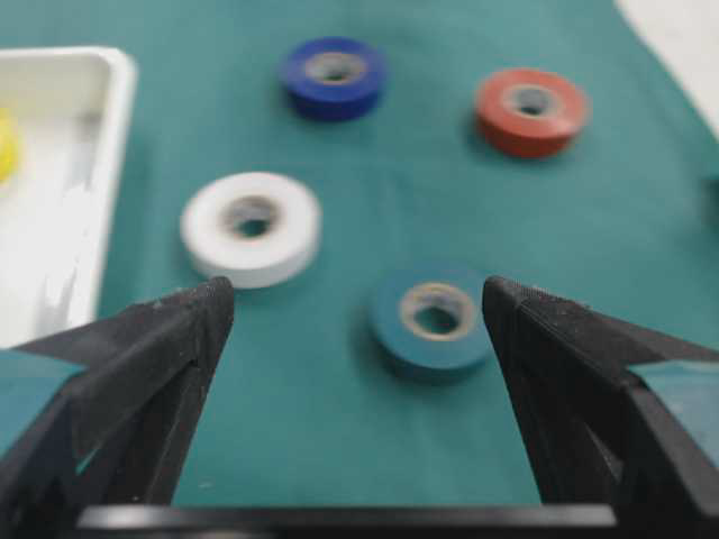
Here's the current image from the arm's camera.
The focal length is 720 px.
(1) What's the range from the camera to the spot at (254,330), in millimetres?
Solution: 394 millimeters
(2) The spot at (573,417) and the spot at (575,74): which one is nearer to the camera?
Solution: the spot at (573,417)
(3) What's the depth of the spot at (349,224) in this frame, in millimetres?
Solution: 445 millimeters
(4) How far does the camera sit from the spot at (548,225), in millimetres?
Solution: 451 millimeters
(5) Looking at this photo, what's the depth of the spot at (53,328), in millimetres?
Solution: 389 millimeters
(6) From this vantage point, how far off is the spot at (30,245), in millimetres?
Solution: 424 millimeters
